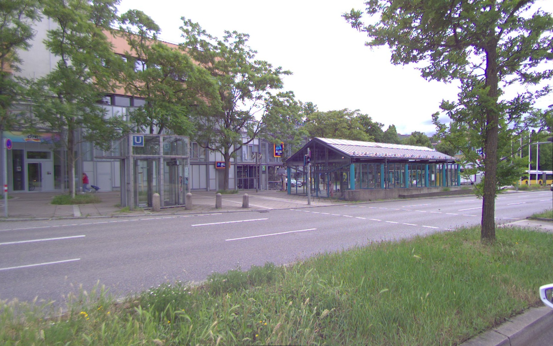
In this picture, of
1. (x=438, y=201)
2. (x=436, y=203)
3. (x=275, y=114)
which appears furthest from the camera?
(x=275, y=114)

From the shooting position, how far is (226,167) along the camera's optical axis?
26.6m

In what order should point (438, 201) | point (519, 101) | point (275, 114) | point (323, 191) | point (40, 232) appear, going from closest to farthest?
point (519, 101)
point (40, 232)
point (438, 201)
point (323, 191)
point (275, 114)

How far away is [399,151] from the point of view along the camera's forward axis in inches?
990

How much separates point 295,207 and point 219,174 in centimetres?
1890

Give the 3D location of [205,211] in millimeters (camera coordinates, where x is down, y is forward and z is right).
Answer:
(1625, 13066, -3385)

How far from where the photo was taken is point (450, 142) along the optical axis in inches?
222

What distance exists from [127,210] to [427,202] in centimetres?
1614

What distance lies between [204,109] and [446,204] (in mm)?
18300

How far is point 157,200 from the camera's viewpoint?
1350cm

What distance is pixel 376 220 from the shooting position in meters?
9.83

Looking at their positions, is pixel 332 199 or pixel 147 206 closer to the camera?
pixel 147 206

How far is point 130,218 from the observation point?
1093 cm

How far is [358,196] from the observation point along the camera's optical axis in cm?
1979

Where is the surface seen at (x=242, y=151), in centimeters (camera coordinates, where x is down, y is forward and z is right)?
(-262, 3321, -422)

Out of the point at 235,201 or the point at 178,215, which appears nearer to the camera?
the point at 178,215

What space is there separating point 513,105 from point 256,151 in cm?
3015

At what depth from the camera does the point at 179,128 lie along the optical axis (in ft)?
57.1

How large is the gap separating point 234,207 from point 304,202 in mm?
4781

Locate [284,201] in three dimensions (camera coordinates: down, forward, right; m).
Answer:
(1.56, 17.80, 0.39)

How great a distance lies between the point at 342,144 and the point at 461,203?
8573 mm

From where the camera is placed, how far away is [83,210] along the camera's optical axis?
12254 mm

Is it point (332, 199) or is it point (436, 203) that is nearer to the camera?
point (436, 203)
